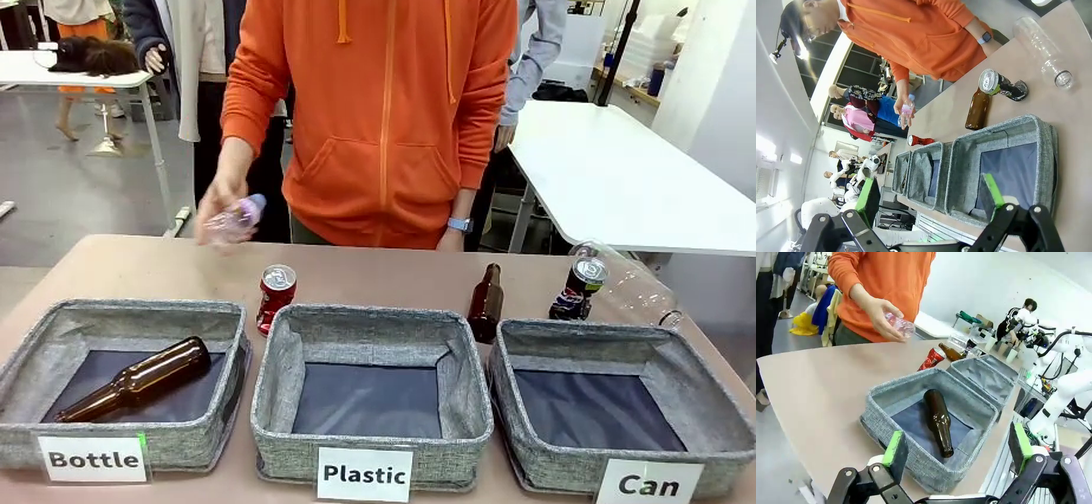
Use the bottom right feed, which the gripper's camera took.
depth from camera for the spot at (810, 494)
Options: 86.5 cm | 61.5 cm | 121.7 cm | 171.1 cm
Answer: 86.5 cm
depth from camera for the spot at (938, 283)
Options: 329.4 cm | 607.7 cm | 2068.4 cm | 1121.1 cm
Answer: 329.4 cm
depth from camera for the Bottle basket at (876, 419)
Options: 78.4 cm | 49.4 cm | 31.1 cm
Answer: 31.1 cm
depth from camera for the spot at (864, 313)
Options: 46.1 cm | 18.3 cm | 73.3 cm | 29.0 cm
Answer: 73.3 cm
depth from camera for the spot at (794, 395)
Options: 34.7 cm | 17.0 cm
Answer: 34.7 cm
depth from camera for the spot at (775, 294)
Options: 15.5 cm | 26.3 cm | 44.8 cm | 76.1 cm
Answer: 76.1 cm
